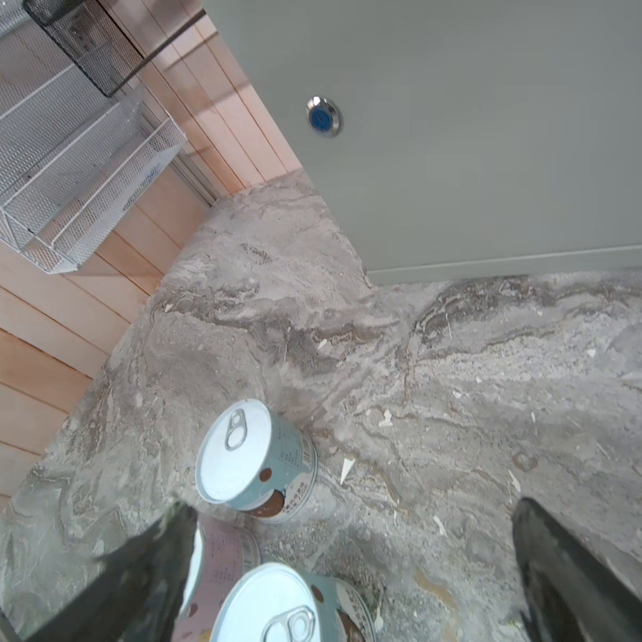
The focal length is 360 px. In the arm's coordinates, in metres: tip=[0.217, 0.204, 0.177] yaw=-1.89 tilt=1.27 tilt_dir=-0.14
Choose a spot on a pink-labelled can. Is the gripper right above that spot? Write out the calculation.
Pink-labelled can: at (222, 562)
Going straight down, the gripper lands at: (494, 598)
Error right in the picture ≈ -0.168 m
Error up in the picture ≈ 0.025 m
Picture right, in the arm's axes = (cos(yaw), sin(yaw)) = (cos(-1.89), sin(-1.89)) = (-0.314, -0.949)
Picture up, in the arm's axes = (-sin(yaw), cos(yaw)) = (0.949, -0.314)
Move = error right * picture right + error up * picture up = -0.168 * (-0.314, -0.949) + 0.025 * (0.949, -0.314) = (0.076, 0.152) m
Goal = tip + move = (0.217, 0.204) + (0.076, 0.152) = (0.293, 0.356) m
Length of the move = sqrt(0.076^2 + 0.152^2) = 0.170 m
Lined up (within 0.02 m)? 0.170 >= 0.02, so no
